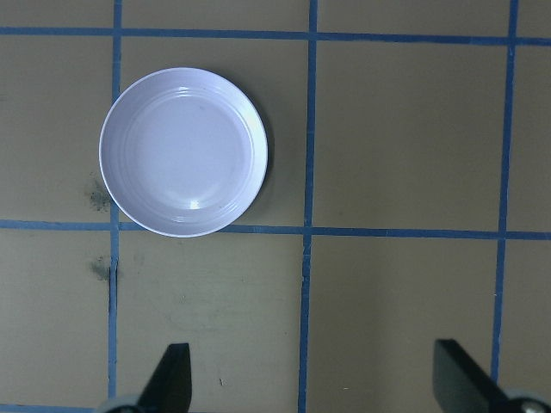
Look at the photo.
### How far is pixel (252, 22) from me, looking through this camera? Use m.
Its depth is about 0.485 m.

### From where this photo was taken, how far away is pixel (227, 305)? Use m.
Approximately 0.496 m.

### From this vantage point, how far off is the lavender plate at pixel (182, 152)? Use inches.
Close to 19.2 in.

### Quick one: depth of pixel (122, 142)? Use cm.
48.1 cm, roughly.

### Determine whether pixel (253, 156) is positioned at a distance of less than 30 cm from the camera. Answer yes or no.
no

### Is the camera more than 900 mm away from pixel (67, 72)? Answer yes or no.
no

